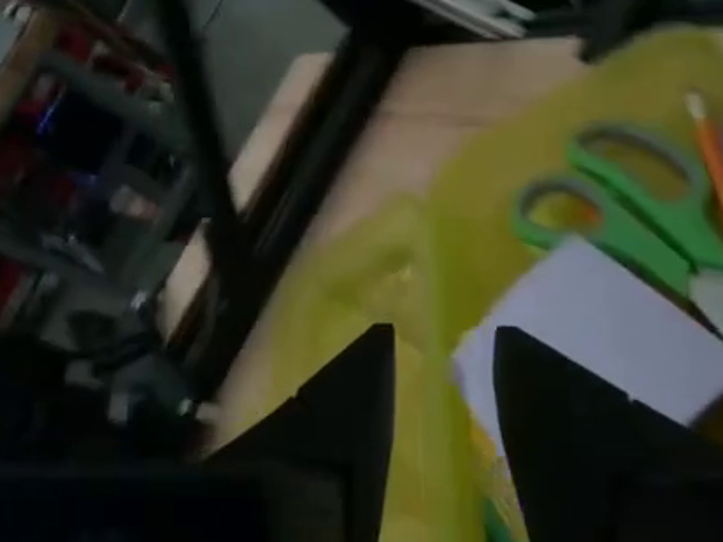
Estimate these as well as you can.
Which sideways move, left or right, lines the gripper up with the pale notepad located at (592, 332)?
right
Is the green-handled scissors located at (629, 200) positioned left of the gripper?
no
Considering only the image's vertical axis, to reach the green-handled scissors located at (629, 200), which way does the pale notepad located at (592, 332) need to move?
up
